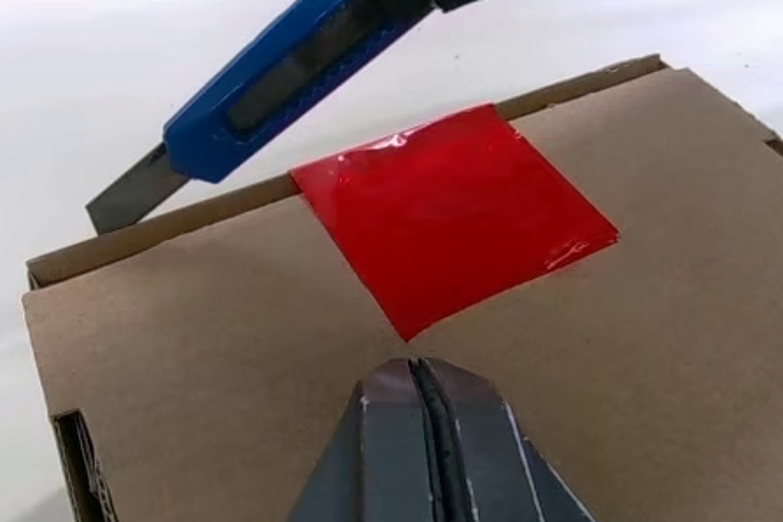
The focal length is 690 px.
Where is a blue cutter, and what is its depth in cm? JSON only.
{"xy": [368, 0], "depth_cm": 11.3}
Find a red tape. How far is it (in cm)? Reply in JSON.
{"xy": [445, 214], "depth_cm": 13.4}
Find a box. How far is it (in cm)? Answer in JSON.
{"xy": [719, 373], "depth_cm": 10.7}
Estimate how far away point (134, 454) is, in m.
0.10
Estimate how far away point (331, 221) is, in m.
0.13
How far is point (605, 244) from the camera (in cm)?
12.5
